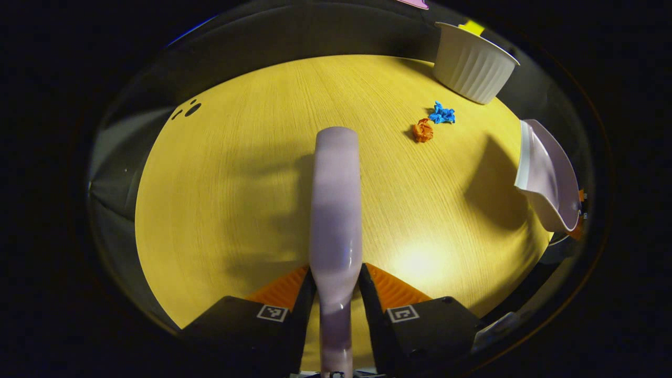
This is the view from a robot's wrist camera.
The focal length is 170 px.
Query: In this image, is the yellow wooden tabletop at column 237, row 184 over 0.4 m away from the camera? (Y/N)
Result: N
Query: how far away is the broom at column 336, row 210 from the camera in this shot
Measure in meters.
Result: 0.111 m
Query: am i right that the surface at column 476, row 219 is further from camera than the surface at column 327, row 66
(Y/N)
Result: N
Query: Range to the surface at column 339, row 263 (meters)?
Result: 0.102 m
Query: Tell me which of the surface at column 279, row 271 and the surface at column 404, row 209 is more distant from the lens.
Result: The surface at column 404, row 209
Query: Estimate the camera's range to the surface at column 352, row 86. Measure in meters.
Result: 0.234 m
Query: What's the camera's distance to the surface at column 224, row 226 (meters)?
Result: 0.153 m
Query: In three-dimensional space, how far apart are the surface at column 404, row 209 and the yellow wooden tabletop at column 237, row 184 (meters)?
Result: 0.188 m
